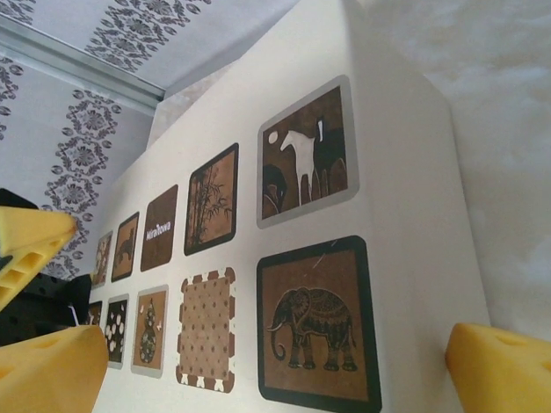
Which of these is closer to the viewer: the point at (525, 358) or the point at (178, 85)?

The point at (525, 358)

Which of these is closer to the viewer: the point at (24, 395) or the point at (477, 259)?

The point at (24, 395)

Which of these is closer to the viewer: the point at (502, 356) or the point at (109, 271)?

The point at (502, 356)

